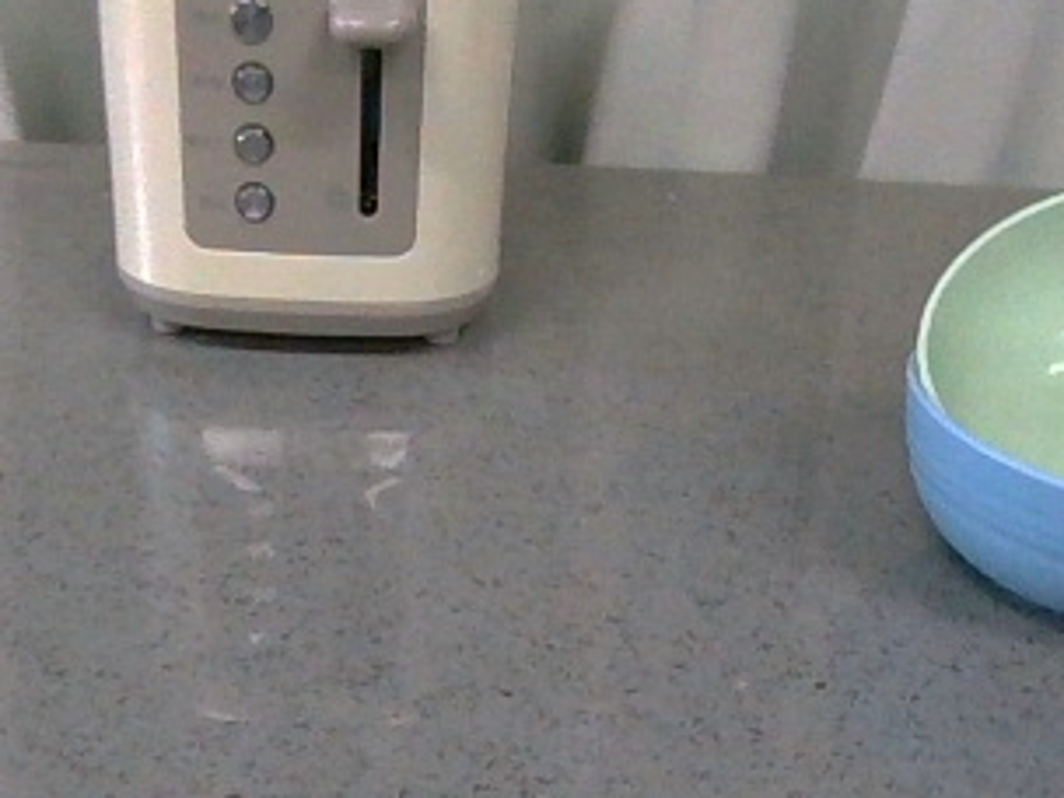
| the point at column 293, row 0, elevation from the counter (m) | 0.136 |
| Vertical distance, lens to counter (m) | 0.217 |
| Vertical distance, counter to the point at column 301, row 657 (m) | 0.000 |
